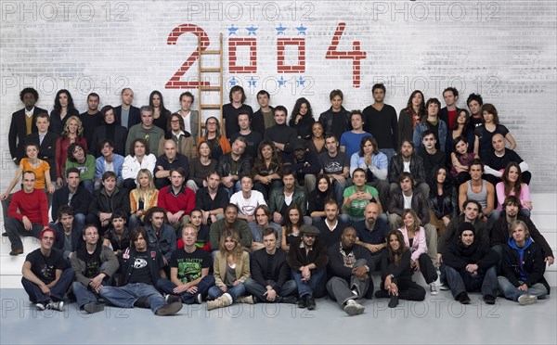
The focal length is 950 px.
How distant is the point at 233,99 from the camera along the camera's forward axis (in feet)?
42.5

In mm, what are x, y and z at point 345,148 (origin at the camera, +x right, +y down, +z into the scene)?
(867, -305, 12281)

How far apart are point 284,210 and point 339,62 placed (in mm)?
3228

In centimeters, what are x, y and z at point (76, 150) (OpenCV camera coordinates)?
(-246, -27, 1162)

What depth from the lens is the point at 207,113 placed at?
1345 cm

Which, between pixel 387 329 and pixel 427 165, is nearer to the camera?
pixel 387 329

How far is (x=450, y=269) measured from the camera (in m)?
10.3

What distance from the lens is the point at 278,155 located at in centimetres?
1166

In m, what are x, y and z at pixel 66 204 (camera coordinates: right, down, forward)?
(-2.50, 0.38, 11.25)

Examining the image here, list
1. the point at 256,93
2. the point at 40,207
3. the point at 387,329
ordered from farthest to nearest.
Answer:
the point at 256,93 → the point at 40,207 → the point at 387,329

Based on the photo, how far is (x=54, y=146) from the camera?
40.9 feet

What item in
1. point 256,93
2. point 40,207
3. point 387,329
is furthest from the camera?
point 256,93

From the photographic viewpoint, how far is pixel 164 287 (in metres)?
10.0

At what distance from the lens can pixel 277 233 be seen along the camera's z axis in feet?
34.9

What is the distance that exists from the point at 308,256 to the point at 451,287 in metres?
1.56

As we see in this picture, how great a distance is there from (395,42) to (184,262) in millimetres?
5185

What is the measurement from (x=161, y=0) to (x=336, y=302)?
5630 millimetres

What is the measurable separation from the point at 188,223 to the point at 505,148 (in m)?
4.12

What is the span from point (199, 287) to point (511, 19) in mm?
6429

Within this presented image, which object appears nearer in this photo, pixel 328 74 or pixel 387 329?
pixel 387 329

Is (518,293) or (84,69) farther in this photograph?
(84,69)

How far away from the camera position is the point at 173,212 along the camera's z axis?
36.1 ft

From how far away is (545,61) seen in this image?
534 inches
